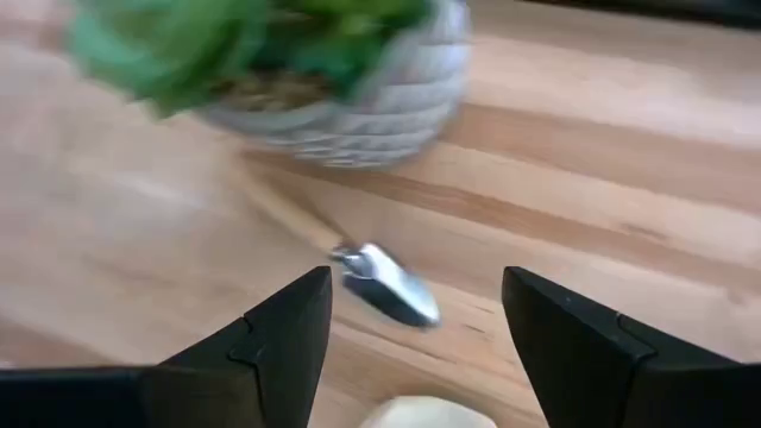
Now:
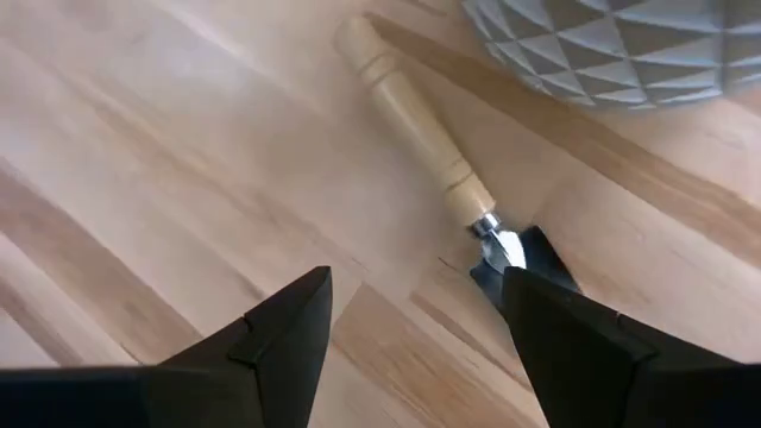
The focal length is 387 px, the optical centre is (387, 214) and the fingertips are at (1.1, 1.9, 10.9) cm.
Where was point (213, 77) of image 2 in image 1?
[161, 216]
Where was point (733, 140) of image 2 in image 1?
[451, 161]
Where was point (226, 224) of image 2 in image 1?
[191, 306]
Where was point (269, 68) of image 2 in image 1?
[193, 199]
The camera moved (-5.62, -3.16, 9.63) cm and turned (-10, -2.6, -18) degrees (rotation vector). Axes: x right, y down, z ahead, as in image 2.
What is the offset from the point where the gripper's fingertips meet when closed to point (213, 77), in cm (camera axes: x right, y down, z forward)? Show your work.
Match in image 1: (161, 216)
Lens distortion: small, but there's too little parallax to triangulate reliably
Estimated depth ~ 19.2 cm
Right of the camera = (x - centre x) * depth / focal length = (213 - 387) * 19.2 / 387 = -8.6 cm
Down from the camera = (y - centre y) * depth / focal length = (77 - 214) * 19.2 / 387 = -6.8 cm
Offset = (right, down, depth) - fingertips = (-8.6, -6.8, 19.2) - (1.1, 1.9, 10.9) = (-9.7, -8.7, 8.3) cm
Is that point where the fingertips would close? no
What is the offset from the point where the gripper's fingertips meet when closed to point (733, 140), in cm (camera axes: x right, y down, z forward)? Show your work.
Match in image 1: (451, 161)
Lens distortion: small
Without the rotation = (451, 161) rotated by (10, 2.6, 18) degrees = (496, 117)
Shift in x = 496 - 733 = -237 px
Pixels from centre = 496 - 387 = 109 px
Depth = (focal length * move right - pixels from centre * move ahead) / shift = (387 * (-5.62) - 109 * 9.63) / (-237) = (-2174.94 - 1049.67) / (-237) = -3224.61 / (-237) = 13.6 cm
Right of the camera = (x - centre x) * depth / focal length = (733 - 387) * 13.6 / 387 = 12.2 cm
Down from the camera = (y - centre y) * depth / focal length = (140 - 214) * 13.6 / 387 = -2.6 cm
Offset = (right, down, depth) - fingertips = (12.2, -2.6, 13.6) - (1.1, 1.9, 10.9) = (11.1, -4.5, 2.7) cm
Is that point where the fingertips would close? no
